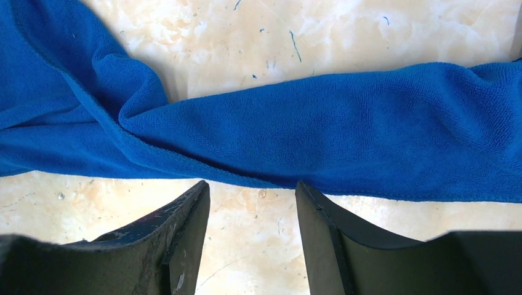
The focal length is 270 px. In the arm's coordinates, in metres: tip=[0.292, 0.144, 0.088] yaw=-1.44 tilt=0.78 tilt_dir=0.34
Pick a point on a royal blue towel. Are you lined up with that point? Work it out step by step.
Royal blue towel: pixel (405, 133)
Spot straight below the gripper: (269, 168)
Offset right in the image ≈ 0.093 m
Offset up in the image ≈ 0.028 m
Image right, in the arm's axes = (cos(yaw), sin(yaw)) = (cos(-1.44), sin(-1.44)) = (0.130, -0.991)
Image up, in the arm's axes = (-sin(yaw), cos(yaw)) = (0.991, 0.130)
Move = offset right × image right + offset up × image up = 0.093 × (0.130, -0.991) + 0.028 × (0.991, 0.130) = (0.040, -0.089) m
Goal = tip + move = (0.292, 0.144) + (0.040, -0.089) = (0.332, 0.055) m
Distance to move = √(0.040² + (-0.089)²) = 0.098 m
Lined up (within 0.02 m)? 0.098 ≥ 0.02, so no
